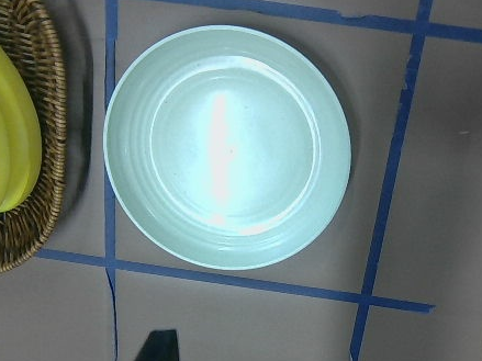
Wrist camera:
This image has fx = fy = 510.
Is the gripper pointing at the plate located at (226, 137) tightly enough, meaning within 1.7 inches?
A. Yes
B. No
B. No
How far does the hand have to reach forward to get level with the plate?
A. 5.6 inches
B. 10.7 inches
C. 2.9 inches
B. 10.7 inches
